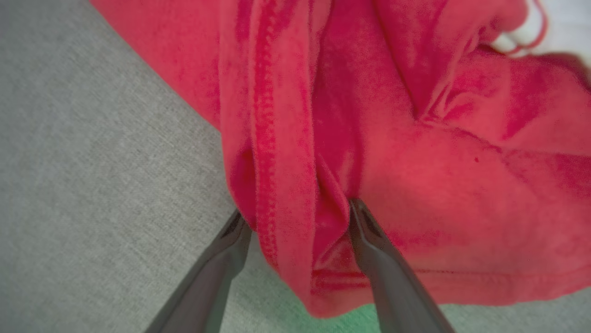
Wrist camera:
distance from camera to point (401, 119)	10 centimetres
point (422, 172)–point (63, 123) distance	17 centimetres
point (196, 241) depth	11 centimetres
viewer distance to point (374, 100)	10 centimetres
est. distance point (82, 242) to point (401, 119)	17 centimetres
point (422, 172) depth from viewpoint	10 centimetres
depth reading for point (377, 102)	10 centimetres
